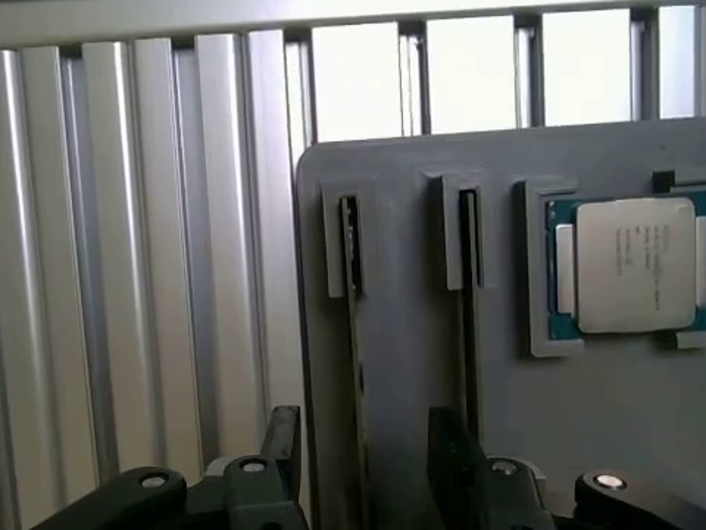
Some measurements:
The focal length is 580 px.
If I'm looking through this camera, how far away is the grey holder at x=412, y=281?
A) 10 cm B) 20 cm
B) 20 cm
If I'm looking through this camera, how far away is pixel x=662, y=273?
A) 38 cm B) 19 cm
B) 19 cm
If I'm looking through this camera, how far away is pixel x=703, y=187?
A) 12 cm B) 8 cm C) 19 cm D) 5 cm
C) 19 cm
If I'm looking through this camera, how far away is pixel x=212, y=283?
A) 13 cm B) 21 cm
B) 21 cm
